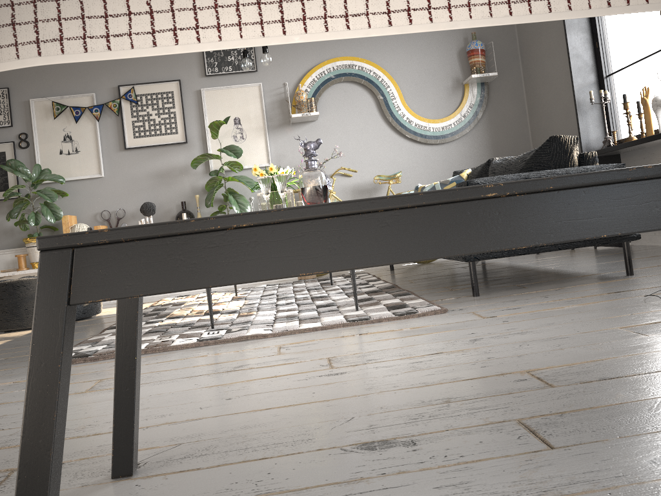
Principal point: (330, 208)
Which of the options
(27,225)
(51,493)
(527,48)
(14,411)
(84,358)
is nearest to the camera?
(51,493)

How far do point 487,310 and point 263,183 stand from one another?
1.27 meters

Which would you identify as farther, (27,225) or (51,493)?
(27,225)

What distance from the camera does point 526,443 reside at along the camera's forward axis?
1.02 m

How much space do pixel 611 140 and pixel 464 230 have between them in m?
4.35

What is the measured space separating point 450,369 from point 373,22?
122 cm

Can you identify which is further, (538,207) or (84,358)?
(84,358)

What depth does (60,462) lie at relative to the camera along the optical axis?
71cm

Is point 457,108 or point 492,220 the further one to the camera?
point 457,108

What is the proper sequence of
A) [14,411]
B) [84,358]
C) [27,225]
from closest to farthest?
[14,411]
[84,358]
[27,225]

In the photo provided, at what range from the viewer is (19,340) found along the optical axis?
334 centimetres

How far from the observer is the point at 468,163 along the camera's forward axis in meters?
5.63

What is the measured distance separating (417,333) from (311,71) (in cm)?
386

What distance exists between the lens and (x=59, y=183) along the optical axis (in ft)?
16.5

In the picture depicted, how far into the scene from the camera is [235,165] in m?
5.34

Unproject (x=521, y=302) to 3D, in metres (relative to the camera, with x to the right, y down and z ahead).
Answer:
(0.84, 0.41, 2.52)

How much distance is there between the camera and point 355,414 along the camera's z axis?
1.29 meters

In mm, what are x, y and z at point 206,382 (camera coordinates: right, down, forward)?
(-383, 535, 1761)

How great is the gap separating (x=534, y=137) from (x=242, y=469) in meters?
5.18

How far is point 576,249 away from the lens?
15.9 feet

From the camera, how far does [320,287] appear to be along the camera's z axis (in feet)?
13.4

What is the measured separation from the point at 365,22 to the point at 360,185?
4.96 metres

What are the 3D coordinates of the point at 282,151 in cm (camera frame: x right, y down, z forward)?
(-46, -55, 548)
